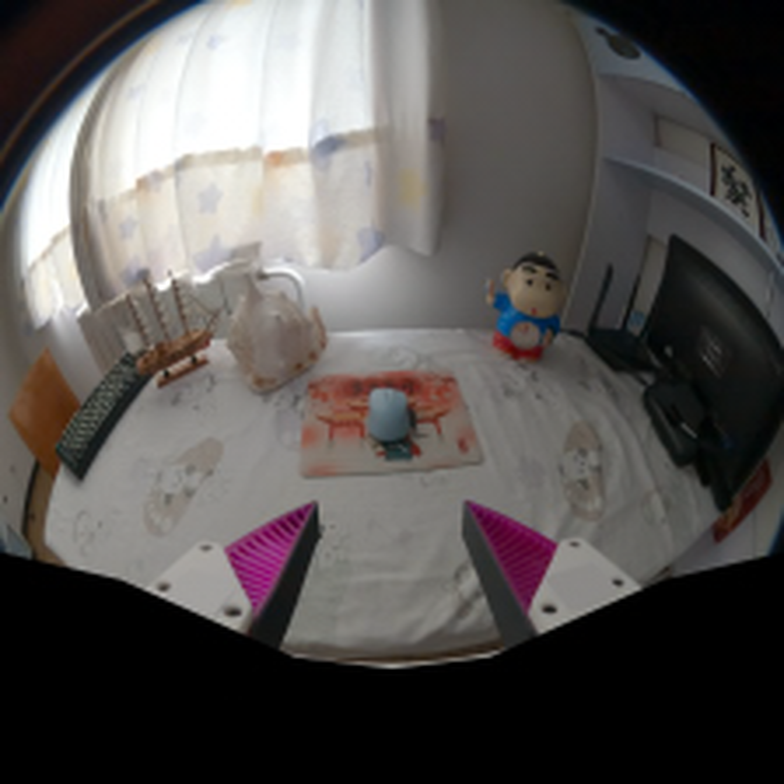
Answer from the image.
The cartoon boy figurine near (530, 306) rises 207 millimetres from the tabletop.
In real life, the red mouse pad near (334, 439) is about 265 millimetres long.
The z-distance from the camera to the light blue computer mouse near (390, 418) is 434 millimetres.
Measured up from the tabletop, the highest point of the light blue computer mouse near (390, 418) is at 45 millimetres.
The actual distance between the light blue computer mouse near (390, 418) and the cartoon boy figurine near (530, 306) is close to 326 millimetres.
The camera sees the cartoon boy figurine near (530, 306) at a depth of 503 millimetres.
